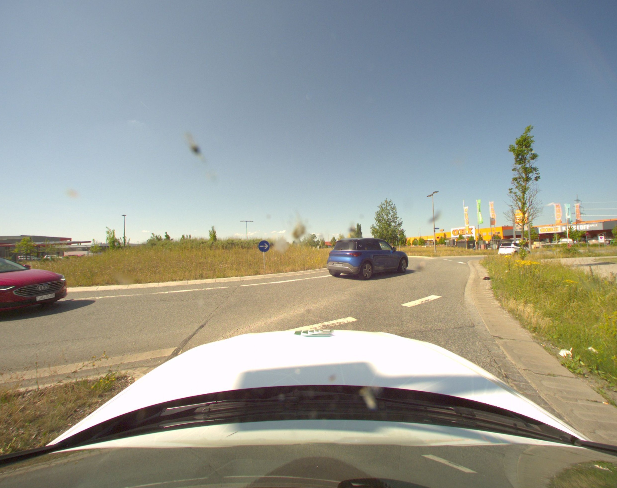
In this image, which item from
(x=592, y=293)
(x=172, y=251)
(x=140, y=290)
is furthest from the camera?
(x=172, y=251)

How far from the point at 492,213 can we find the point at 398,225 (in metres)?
16.9

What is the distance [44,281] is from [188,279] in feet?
13.7

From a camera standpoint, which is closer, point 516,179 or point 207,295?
point 207,295

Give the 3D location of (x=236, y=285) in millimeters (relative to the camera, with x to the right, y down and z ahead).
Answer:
(-2625, 1485, 8885)

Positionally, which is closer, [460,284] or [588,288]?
[588,288]

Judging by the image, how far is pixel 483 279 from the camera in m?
8.53

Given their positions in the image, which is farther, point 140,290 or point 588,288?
point 140,290

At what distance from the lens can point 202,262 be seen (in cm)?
1318

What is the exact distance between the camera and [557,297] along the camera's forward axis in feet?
17.6

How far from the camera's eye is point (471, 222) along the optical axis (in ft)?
139

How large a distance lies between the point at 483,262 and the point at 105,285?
1892 cm

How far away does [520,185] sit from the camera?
11.0 metres

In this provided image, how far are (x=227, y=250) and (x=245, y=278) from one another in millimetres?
6404

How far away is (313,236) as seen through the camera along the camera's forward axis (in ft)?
246

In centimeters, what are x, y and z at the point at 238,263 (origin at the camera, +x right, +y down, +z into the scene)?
(-388, 105, 1336)

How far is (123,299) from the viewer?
6.99 meters

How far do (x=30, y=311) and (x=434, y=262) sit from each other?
59.8ft

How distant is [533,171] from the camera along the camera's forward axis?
1066cm

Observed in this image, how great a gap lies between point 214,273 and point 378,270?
7.65m

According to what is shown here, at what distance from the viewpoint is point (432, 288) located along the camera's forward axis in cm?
722

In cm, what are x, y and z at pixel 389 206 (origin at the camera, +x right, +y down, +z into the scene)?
(1703, -772, 5047)

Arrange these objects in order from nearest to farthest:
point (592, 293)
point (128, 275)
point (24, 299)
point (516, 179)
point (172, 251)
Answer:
point (592, 293)
point (24, 299)
point (128, 275)
point (516, 179)
point (172, 251)
